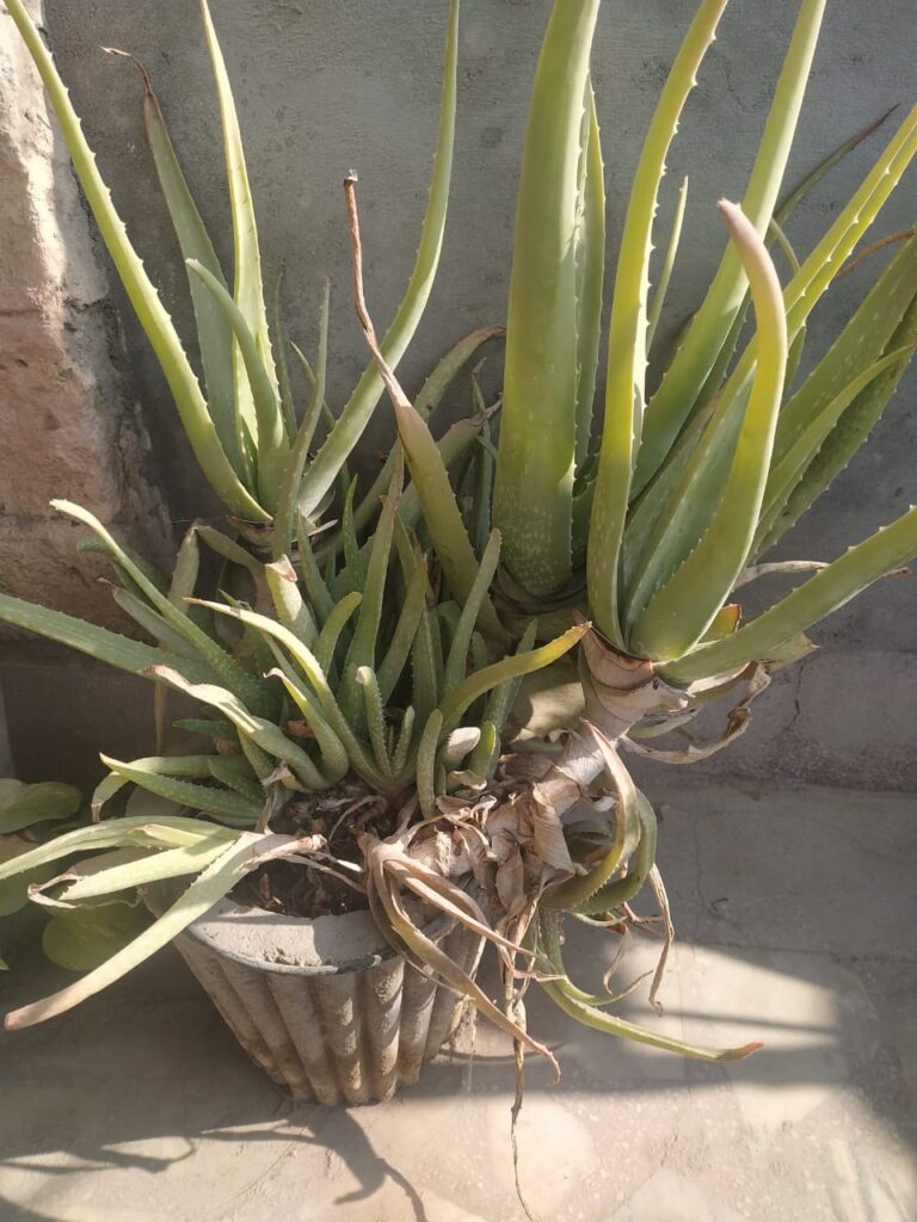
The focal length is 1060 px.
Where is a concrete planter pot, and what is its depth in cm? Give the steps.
Position in the image: (324, 998)
Edges: (148, 905), (447, 1038)
Span in the image = √((447 − 148)² + (1038 − 905)²) = 327 px
Physical span ≈ 28.7 cm
Depth = focal length × physical span ÷ span in the image = 1060 × 28.7 ÷ 327 = 93.0 cm
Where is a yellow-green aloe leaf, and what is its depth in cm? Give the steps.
Position in the image: (743, 482)
Edges: (679, 655), (754, 226)
Span in the image = √((754 − 679)² + (655 − 226)²) = 436 px
Physical span ≈ 28.7 cm
Depth = focal length × physical span ÷ span in the image = 1060 × 28.7 ÷ 436 = 69.8 cm
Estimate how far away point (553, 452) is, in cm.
80.6
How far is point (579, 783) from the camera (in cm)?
87.3
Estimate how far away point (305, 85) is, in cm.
98.3
